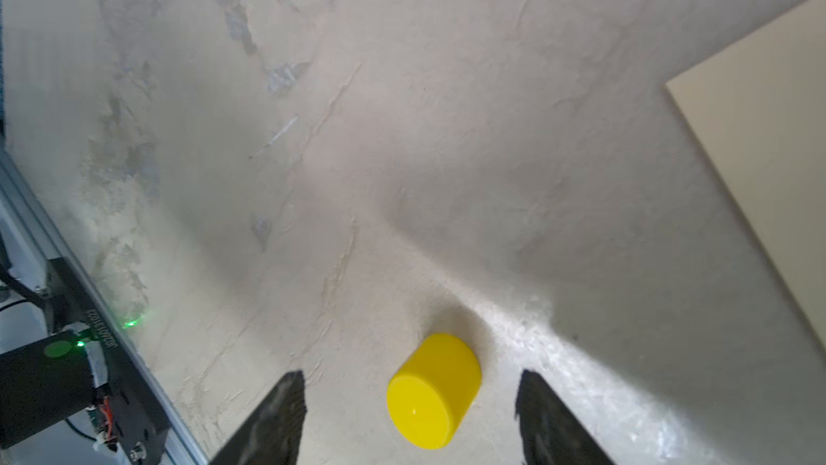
Which way, and how far, should the hand shift sideways to be centered on the cap?
-> Right: 0.8 cm
How far must you still advance to be level with the envelope?
-> 1.1 cm
In this wrist-cam shot, should you move up or down to point straight at the envelope?
A: down B: up
-> B
Compute the distance along the gripper's forward axis from the finger tips to the cap.
-> 1.1 cm
